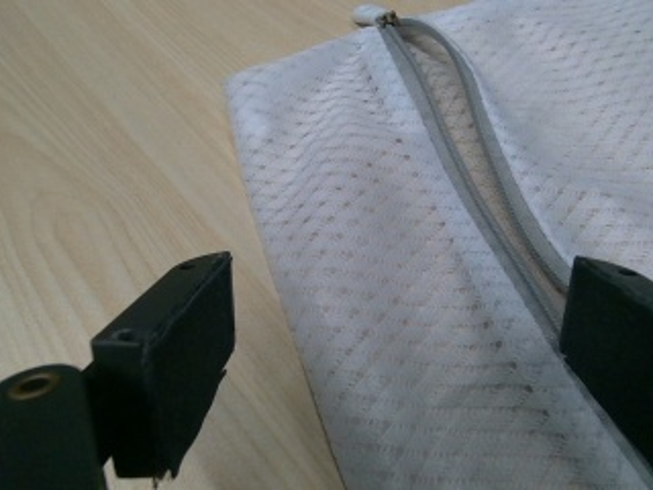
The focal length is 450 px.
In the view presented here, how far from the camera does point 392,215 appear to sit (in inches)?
5.53

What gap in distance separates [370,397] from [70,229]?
111 mm

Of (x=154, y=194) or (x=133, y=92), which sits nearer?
(x=154, y=194)

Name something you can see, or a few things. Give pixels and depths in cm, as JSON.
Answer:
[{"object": "bag", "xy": [413, 307], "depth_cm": 12.6}]

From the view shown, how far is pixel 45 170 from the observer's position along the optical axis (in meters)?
0.165

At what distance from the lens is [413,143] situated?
5.91 inches

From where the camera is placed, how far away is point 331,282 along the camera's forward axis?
13.1 cm

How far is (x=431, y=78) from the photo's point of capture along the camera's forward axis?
0.165 m

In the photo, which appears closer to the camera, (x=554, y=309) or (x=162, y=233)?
(x=554, y=309)

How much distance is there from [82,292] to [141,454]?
8.7 centimetres

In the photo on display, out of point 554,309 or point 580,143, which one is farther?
point 580,143

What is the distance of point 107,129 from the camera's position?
6.77 inches

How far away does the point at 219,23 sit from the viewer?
0.199 metres

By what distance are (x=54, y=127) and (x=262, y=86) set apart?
81 millimetres

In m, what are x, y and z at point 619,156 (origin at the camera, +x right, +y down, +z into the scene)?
(0.101, -0.030, 0.145)

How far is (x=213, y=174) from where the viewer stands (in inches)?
6.17

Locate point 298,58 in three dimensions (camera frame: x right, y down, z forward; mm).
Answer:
(-11, -74, 176)

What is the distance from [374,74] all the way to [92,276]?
120 millimetres
